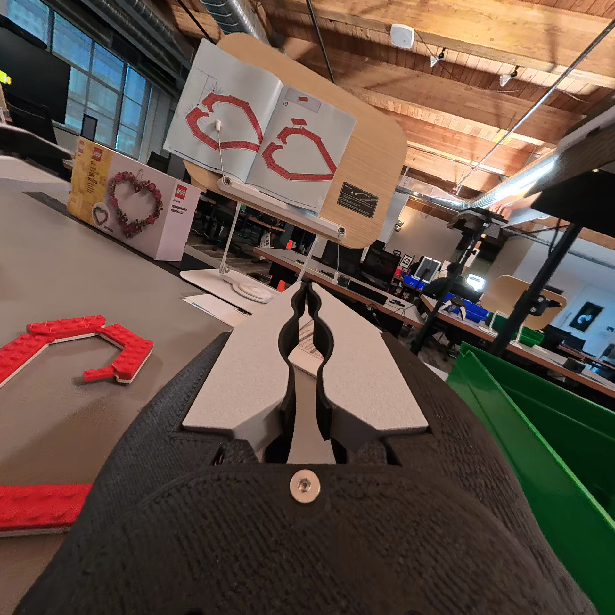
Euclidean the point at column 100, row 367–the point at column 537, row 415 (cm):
42.5
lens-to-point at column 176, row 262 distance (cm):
48.9
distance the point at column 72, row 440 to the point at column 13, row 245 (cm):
31.7
